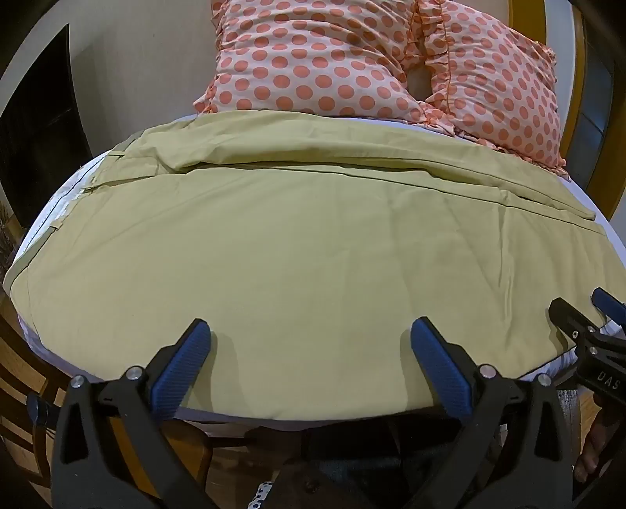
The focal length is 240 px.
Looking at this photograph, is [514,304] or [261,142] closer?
[514,304]

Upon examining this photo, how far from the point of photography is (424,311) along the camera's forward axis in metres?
0.12

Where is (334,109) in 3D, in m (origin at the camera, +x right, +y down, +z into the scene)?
(0.039, -0.257, 0.361)

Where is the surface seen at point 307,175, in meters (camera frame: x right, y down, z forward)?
(-0.004, -0.073, 0.210)

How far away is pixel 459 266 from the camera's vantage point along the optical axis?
0.14 m

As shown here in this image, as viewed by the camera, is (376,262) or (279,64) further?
(279,64)

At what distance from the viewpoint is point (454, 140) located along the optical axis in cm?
29.3

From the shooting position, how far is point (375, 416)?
0.08m

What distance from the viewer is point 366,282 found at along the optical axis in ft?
0.43

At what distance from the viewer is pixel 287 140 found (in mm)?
221

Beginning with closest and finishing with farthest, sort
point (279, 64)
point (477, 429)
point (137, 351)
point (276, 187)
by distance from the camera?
point (477, 429) → point (137, 351) → point (276, 187) → point (279, 64)

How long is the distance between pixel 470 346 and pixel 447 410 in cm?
5.3

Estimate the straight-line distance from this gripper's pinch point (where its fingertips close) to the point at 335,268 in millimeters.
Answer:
33

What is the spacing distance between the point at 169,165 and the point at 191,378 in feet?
0.78

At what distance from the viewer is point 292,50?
31.2 centimetres

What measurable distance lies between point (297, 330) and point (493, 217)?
0.666ft

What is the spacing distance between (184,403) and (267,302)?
2.69 inches

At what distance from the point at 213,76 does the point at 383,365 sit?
69.5 centimetres

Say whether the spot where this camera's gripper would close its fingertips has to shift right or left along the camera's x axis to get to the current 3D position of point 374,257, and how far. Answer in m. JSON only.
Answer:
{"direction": "right", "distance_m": 0.038}

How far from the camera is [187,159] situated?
0.726 feet

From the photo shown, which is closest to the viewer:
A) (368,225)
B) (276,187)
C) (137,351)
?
(137,351)

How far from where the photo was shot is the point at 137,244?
148mm

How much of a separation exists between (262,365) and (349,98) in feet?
1.37

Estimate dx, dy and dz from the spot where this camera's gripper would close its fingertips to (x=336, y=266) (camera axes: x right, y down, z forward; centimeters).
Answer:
(1.4, -2.9, 0.9)

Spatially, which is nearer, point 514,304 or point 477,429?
point 477,429

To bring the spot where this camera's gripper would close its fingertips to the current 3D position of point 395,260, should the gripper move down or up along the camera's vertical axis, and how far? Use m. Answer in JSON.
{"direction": "up", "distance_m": 0.032}

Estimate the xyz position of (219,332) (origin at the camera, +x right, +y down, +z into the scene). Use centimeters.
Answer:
(-4.7, 3.8, 11.0)
